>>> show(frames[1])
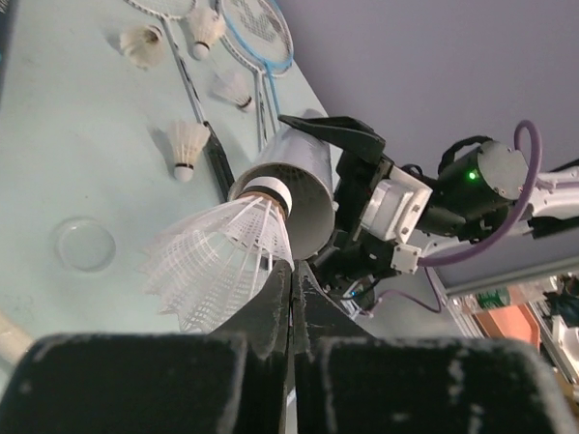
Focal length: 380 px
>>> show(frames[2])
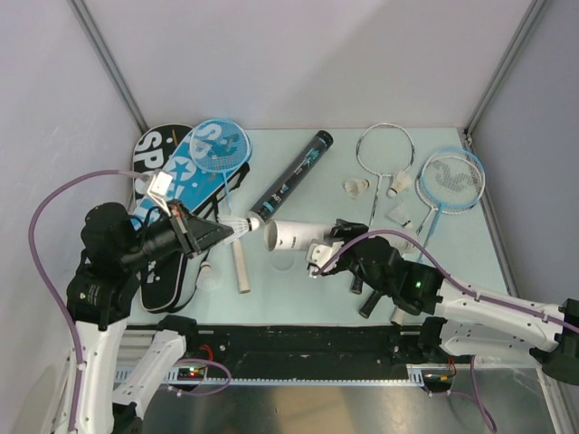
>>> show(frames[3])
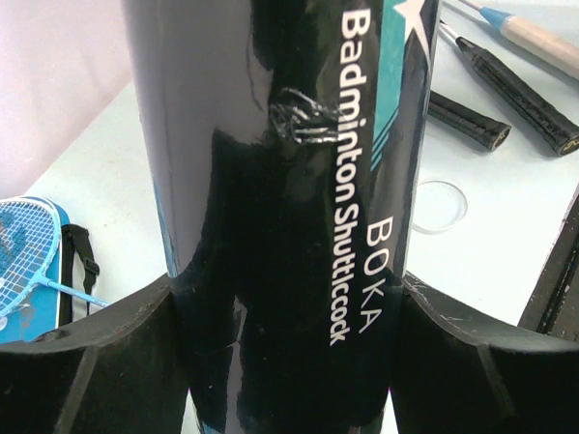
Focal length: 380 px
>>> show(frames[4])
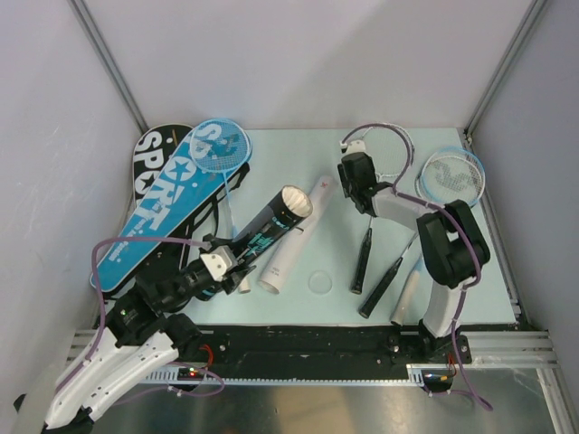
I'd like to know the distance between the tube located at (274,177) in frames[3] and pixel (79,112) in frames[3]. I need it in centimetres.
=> The distance is about 71.1 centimetres.
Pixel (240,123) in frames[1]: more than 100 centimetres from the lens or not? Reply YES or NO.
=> NO.
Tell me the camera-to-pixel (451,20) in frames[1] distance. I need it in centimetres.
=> Depth: 72.6 centimetres.
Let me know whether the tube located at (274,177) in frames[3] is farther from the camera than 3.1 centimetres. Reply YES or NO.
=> YES.
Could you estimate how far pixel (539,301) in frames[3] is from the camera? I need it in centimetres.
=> The camera is 31.9 centimetres from pixel (539,301) in frames[3].
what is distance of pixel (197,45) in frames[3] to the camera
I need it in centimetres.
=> 6.4 centimetres, roughly.
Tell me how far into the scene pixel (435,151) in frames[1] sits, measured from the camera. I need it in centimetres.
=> About 84.4 centimetres.
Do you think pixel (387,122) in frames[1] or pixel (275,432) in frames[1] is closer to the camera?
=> Pixel (275,432) in frames[1] is closer to the camera.
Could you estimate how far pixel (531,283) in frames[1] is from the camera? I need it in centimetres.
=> Close to 83.7 centimetres.
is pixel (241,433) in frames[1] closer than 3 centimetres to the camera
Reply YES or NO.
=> NO.
